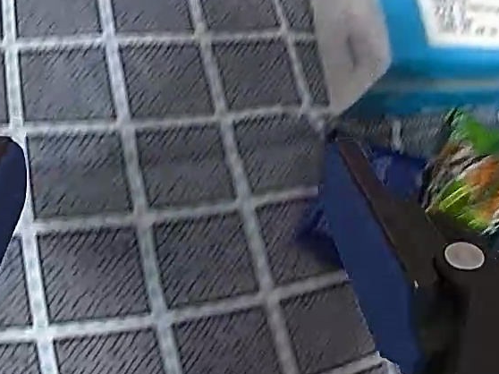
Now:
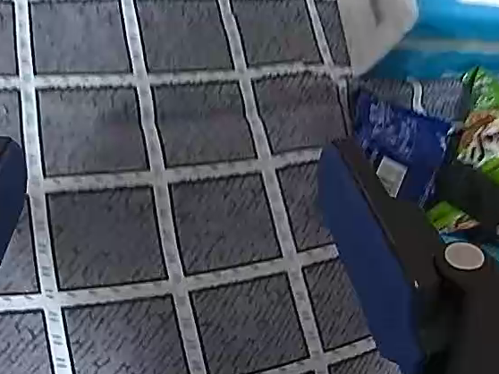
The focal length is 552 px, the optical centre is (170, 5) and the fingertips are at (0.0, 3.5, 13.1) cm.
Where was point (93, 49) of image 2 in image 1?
[80, 97]
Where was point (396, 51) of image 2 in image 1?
[372, 92]
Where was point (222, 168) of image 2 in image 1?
[202, 209]
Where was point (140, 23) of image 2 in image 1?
[125, 71]
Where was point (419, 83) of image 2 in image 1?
[398, 119]
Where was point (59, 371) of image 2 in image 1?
out of view
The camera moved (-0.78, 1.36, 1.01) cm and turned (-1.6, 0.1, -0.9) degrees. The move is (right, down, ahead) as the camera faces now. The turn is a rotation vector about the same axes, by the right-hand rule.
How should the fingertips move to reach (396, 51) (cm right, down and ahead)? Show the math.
In image 1: (372, 92)
Lens distortion: too large to triangulate
Estimated depth ≈ 20.9 cm
Right of the camera ≈ 9.1 cm
Down from the camera ≈ 1.9 cm
From the fingertips = (right, down, depth) - fingertips = (9.1, 1.9, 20.9) - (0.0, 3.5, 13.1) = (9.1, -1.6, 7.8) cm
Between the fingers? no
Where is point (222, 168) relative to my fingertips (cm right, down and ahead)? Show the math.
In image 1: (202, 209)
Lens distortion: significant, but it mostly cancels in the depth
With the camera's turn undone = (202, 209) rotated by (1.6, -0.1, 0.9) degrees = (198, 192)
Disparity in x = 198 - 222 = -24 px
Pixels from centre = 198 - 170 = 28 px
Depth = (focal length · move right - pixels from centre · move ahead) / disparity = (552 · (-0.78) - 28 · 1.01) / (-24) = (-430.56 - 28.28) / (-24) = -458.84 / (-24) = 19.1 cm
Right of the camera ≈ 1.9 cm
Down from the camera ≈ 5.8 cm
From the fingertips = (right, down, depth) - fingertips = (1.9, 5.8, 19.1) - (0.0, 3.5, 13.1) = (1.9, 2.3, 6.0) cm
Between the fingers? no
